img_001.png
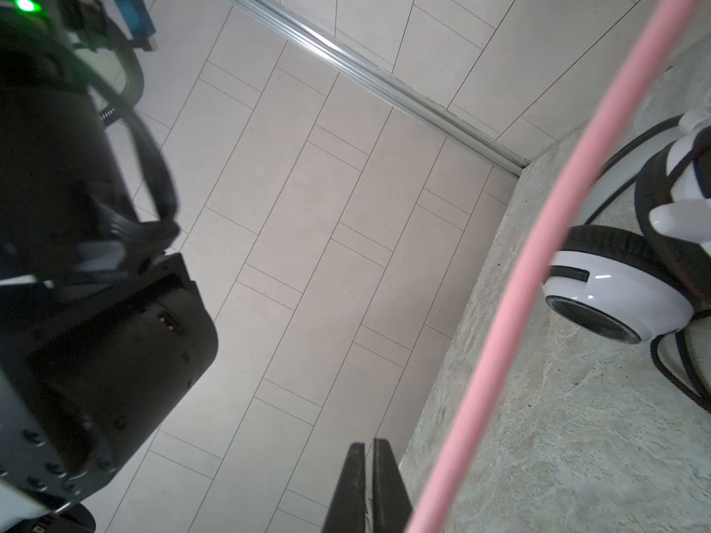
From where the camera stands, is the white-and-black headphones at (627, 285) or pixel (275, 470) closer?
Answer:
the white-and-black headphones at (627, 285)
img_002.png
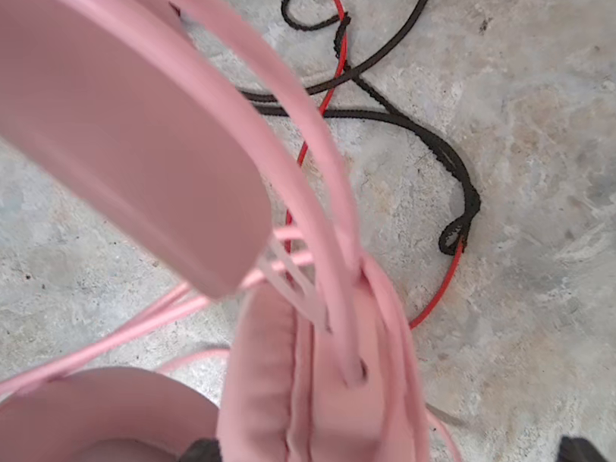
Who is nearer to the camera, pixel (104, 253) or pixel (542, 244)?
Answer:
pixel (542, 244)
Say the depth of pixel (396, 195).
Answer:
29.3 cm
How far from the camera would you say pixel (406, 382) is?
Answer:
12.2 cm
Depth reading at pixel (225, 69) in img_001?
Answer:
65.4 cm
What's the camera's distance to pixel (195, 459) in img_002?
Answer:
9.5 cm
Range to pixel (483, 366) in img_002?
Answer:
27.6 cm
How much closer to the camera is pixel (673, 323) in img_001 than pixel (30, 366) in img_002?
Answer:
15.8 cm
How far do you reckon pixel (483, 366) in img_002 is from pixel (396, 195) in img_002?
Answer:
10.0 cm
